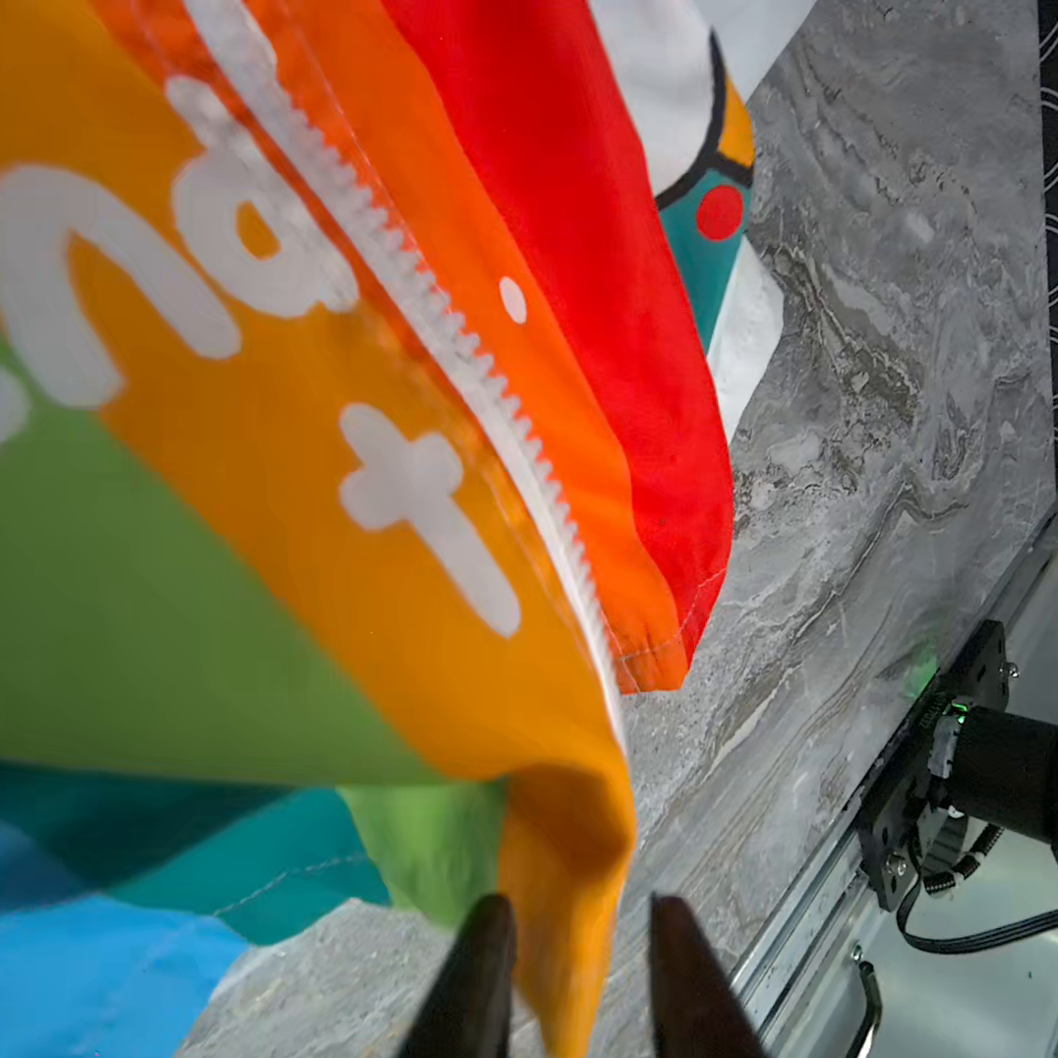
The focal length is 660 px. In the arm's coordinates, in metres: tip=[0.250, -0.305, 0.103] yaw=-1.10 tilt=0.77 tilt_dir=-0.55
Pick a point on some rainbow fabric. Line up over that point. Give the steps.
Rainbow fabric: at (318, 371)
Spot straight below the gripper: (337, 744)
Offset right in the image ≈ -0.025 m
Offset up in the image ≈ 0.075 m
Image right, in the arm's axes = (cos(yaw), sin(yaw)) = (cos(-1.10), sin(-1.10)) = (0.454, -0.891)
Image up, in the arm's axes = (-sin(yaw), cos(yaw)) = (0.891, 0.454)
Move = offset right × image right + offset up × image up = -0.025 × (0.454, -0.891) + 0.075 × (0.891, 0.454) = (0.055, 0.056) m
New position = tip + move = (0.250, -0.305) + (0.055, 0.056) = (0.305, -0.249) m
Length of the move = √(0.055² + 0.056²) = 0.078 m
Lined up before moving (within 0.02 m)? 0.078 ≥ 0.02, so no
